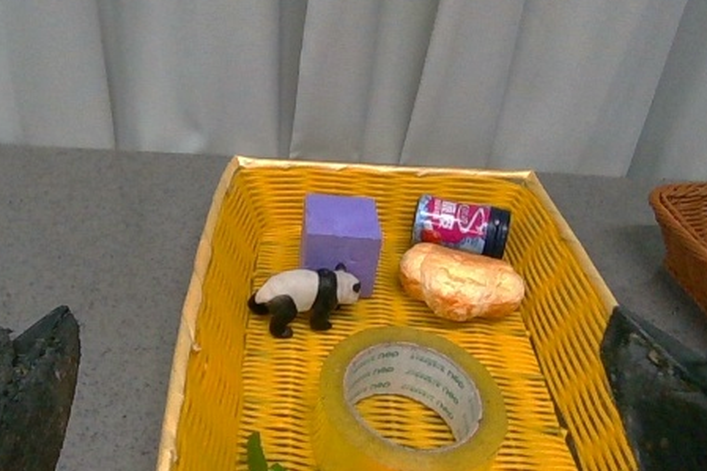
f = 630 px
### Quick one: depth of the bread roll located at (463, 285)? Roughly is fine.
The depth is 47 cm.

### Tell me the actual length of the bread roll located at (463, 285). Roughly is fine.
Estimated 9 cm.

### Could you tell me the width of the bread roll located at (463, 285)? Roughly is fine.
About 5 cm, judging by the image.

